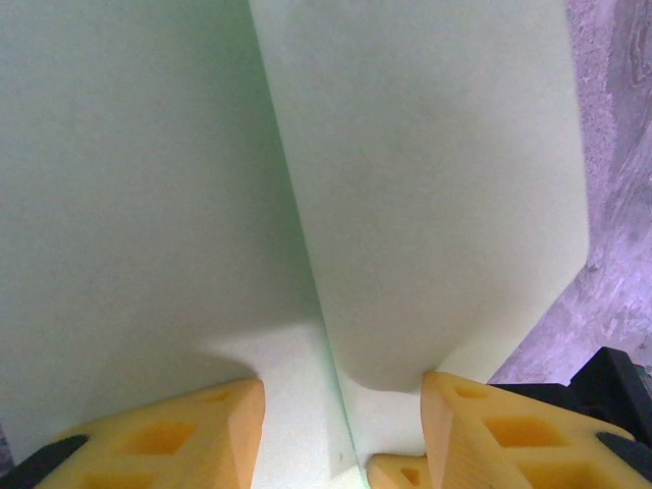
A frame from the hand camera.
* **distance from camera to the spot at (331, 346):** 104 millimeters
* **3D dist the spot at (242, 221) to the spot at (331, 346):** 46 millimeters
* **depth reading for the spot at (384, 97):** 78 millimeters
* **the spot at (148, 183) camera range:** 61 millimeters
* **the spot at (242, 221) depth:** 74 millimeters
